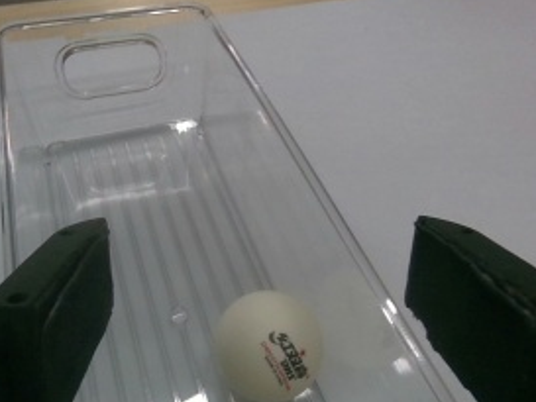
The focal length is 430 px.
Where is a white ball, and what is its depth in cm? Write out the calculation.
Location: (268, 332)
Edges: (216, 347), (321, 347)
Size in pixels = 321 - 216 = 105 px
Real size ≈ 3.7 cm
Depth = focal length * real size / size in pixels = 430 * 3.7 / 105 = 15.2 cm
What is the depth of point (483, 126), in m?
0.280
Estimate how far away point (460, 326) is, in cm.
7.9
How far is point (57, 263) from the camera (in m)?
0.077
